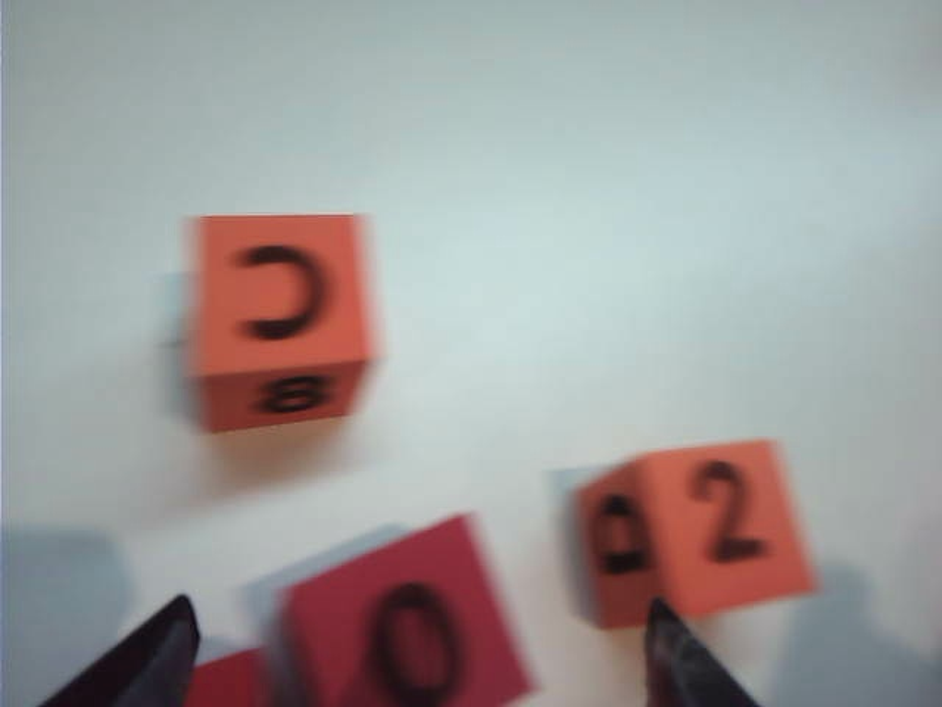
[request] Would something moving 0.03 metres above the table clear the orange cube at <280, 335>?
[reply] no
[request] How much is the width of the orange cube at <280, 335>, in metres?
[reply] 0.047
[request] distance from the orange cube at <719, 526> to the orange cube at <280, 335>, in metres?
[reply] 0.141
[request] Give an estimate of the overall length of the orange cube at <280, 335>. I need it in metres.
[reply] 0.067
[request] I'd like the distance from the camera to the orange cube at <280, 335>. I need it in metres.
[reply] 0.187
